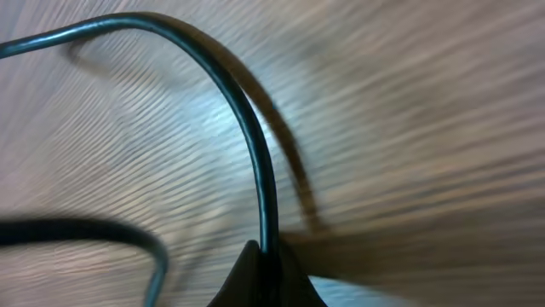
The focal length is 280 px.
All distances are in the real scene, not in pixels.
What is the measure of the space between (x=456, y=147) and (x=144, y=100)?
110 millimetres

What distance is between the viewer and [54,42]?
0.427 feet

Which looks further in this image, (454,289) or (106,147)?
(106,147)

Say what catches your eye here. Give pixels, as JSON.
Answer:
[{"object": "thin black cable", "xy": [256, 153]}]

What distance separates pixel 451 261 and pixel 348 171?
0.035m

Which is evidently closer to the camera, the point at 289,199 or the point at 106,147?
the point at 289,199

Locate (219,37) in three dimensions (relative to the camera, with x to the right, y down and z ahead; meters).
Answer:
(-0.016, -0.038, 0.090)

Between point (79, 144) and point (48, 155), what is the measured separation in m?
0.040

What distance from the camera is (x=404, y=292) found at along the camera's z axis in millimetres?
80

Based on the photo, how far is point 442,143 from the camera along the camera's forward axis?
6.6cm

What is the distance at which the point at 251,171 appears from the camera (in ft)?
0.316

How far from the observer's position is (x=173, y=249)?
128 millimetres

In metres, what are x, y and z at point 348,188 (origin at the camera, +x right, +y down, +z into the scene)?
(0.023, 0.011, 0.081)

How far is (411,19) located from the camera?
0.064 meters

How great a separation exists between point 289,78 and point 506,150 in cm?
5.5

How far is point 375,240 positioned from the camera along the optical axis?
0.080 m

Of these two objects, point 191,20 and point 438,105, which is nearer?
point 438,105

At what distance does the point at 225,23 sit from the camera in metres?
0.088
